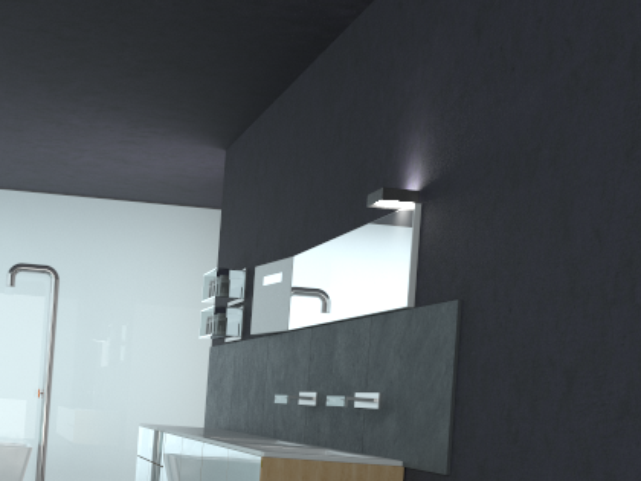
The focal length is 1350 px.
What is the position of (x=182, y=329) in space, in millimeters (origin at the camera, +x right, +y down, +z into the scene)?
(-1733, 1107, 16954)

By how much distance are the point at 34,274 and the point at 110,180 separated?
1847 millimetres

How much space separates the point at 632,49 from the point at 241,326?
7036mm

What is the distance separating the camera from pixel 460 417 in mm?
6151

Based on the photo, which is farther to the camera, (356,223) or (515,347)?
(356,223)

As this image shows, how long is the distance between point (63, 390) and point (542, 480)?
12.0 metres

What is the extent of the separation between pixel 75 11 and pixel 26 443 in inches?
341

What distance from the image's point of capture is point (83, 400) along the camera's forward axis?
16547 mm

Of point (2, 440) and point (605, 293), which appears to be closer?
point (605, 293)

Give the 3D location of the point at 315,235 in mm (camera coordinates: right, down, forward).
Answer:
(-41, -28, 9297)

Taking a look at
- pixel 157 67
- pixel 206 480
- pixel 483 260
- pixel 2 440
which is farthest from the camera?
pixel 2 440

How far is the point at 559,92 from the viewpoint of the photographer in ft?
18.0

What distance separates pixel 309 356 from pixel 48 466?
829cm

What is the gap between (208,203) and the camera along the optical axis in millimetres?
16920

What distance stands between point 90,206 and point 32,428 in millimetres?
2855

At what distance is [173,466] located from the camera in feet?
31.8

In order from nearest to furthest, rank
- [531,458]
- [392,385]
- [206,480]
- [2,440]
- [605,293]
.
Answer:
[605,293] → [531,458] → [392,385] → [206,480] → [2,440]

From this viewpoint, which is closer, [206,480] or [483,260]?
[483,260]

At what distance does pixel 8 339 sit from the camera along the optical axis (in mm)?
16418

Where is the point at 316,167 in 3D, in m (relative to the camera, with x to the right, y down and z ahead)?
(-0.03, -0.50, 9.46)

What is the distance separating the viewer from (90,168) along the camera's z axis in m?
14.8

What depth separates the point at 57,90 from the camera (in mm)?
11185

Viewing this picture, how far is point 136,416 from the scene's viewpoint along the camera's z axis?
16687 mm
